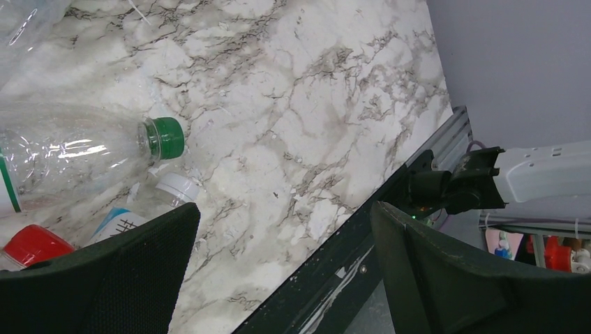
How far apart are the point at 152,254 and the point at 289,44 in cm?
31.6

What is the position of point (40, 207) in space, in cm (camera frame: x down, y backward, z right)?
(2.8, -20.6, -17.4)

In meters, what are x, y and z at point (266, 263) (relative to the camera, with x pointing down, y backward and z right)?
(0.105, -0.328, -0.031)

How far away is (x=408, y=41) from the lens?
552 millimetres

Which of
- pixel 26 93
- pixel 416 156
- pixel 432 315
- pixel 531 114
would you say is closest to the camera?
pixel 432 315

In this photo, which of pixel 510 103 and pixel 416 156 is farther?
pixel 510 103

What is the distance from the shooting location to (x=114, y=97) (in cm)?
23.9

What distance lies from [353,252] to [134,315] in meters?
0.365

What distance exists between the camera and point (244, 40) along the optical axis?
0.320 meters

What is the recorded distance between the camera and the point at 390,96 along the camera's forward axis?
0.504 metres

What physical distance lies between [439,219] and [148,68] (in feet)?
1.871

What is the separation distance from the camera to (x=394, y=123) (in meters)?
0.510

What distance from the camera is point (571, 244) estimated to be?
1.153 metres

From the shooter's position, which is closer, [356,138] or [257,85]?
[257,85]

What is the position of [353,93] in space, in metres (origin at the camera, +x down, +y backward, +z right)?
(-0.106, -0.438, 0.084)

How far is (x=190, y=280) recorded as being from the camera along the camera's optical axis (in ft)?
0.893

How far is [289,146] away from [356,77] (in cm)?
17.1

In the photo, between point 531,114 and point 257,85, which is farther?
point 531,114

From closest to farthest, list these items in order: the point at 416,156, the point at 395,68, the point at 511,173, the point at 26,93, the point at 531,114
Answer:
the point at 26,93 → the point at 511,173 → the point at 395,68 → the point at 416,156 → the point at 531,114

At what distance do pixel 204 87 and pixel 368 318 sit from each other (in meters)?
0.385

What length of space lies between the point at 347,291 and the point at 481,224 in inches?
20.97

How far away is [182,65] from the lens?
10.82 inches

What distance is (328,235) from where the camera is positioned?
15.50 inches
